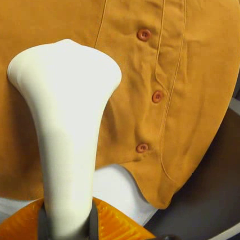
Distance from the spot at pixel 117,199 to the mustard-brown buttoned shirt seen at 66,13, in inches? Number only. 11.3
What's the depth of the button placket seen at 143,34 in this frame, in inches? Number only. 7.4
Find the distance between the white garment steamer seen at 66,98 and the button placket seen at 143,34. I need it in inches. Number only. 5.3
How far off is the white garment steamer seen at 66,98 from whoever took this picture, in inches? Number only. 4.6
closest to cam between the spot at pixel 7,172 and the mustard-brown buttoned shirt seen at 66,13? mustard-brown buttoned shirt seen at 66,13
